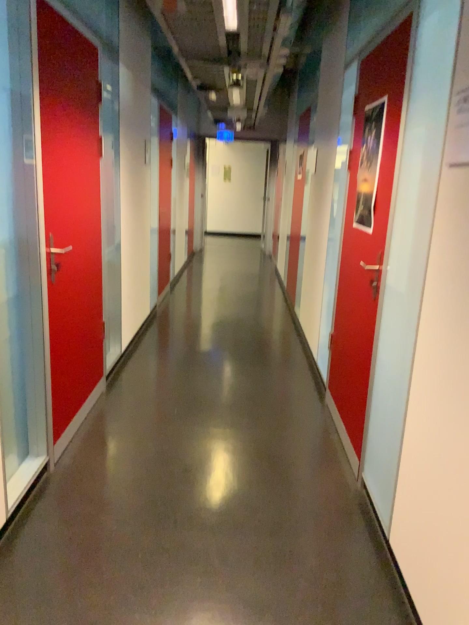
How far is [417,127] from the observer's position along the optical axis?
74.7 inches

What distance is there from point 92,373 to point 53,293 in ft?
3.08

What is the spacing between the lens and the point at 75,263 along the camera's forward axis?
8.96ft

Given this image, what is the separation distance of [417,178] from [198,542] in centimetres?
165

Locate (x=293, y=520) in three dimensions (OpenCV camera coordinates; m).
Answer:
(0.26, 0.94, 2.27)

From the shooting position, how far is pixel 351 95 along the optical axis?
3072 mm

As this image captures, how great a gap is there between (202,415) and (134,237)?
1.62 m

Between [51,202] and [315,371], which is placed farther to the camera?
[315,371]

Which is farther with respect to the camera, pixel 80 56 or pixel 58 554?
pixel 80 56

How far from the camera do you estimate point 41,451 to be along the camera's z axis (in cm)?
242

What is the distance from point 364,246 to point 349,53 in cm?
135

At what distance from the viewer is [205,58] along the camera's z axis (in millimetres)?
3951

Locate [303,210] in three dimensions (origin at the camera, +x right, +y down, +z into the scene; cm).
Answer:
(63, -88, 475)

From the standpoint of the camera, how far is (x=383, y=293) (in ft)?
7.62

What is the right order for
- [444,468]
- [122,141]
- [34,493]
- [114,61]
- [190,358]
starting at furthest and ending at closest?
1. [190,358]
2. [122,141]
3. [114,61]
4. [34,493]
5. [444,468]

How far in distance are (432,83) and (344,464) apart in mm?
1865

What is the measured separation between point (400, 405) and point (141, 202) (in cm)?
297

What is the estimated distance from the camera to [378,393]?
2305 mm

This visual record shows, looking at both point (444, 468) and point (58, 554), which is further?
point (58, 554)

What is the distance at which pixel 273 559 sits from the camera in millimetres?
2029

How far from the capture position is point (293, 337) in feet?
15.6

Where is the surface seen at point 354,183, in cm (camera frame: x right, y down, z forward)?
(69, -70, 298)

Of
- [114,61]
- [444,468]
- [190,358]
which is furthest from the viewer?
[190,358]
